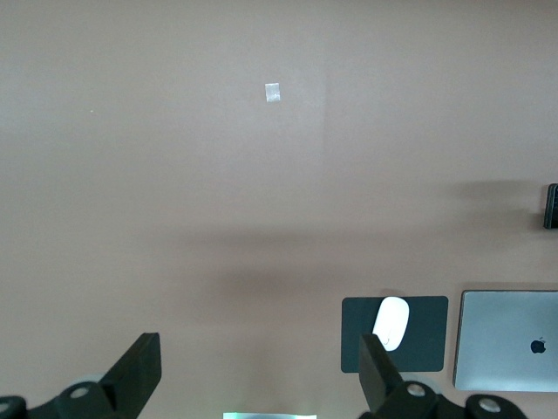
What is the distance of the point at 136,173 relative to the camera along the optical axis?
618 mm

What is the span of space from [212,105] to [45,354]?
1.999 feet

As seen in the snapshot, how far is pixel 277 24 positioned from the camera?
0.569 metres

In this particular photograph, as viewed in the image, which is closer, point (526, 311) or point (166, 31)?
point (166, 31)

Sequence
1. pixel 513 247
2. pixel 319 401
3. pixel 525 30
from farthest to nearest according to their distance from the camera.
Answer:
pixel 319 401, pixel 513 247, pixel 525 30

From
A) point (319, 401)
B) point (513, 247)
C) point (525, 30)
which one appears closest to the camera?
point (525, 30)

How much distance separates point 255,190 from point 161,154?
18.1cm

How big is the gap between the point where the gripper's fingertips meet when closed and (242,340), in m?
0.554

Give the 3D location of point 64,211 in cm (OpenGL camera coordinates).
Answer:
(-40.9, 0.3, -63.2)

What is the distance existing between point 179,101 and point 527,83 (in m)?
0.609

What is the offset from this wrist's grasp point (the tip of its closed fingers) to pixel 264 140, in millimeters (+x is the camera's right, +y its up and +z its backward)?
(-20, 191, -441)

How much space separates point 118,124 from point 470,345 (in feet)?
2.612

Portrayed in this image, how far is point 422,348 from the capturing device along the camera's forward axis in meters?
0.677

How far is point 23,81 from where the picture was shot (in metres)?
0.590

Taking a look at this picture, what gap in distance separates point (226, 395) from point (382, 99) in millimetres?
661

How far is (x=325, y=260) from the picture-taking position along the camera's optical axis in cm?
64.6

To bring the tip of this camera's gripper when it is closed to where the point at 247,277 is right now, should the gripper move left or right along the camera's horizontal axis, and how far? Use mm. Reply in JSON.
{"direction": "left", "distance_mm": 56}

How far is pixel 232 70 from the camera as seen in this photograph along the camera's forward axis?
0.583 meters

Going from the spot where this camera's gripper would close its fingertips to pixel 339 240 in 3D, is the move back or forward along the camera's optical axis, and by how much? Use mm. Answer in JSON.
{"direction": "forward", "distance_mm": 474}

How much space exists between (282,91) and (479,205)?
0.418 metres

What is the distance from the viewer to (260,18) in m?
0.567

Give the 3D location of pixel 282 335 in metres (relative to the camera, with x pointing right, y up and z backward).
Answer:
(0.002, -0.245, -0.675)

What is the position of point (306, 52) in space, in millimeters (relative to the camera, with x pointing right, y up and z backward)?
(42, 275, -577)

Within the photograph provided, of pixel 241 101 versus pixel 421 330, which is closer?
pixel 241 101

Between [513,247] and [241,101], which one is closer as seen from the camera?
[241,101]

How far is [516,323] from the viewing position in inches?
26.04

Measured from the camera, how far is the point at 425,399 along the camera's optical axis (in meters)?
0.099
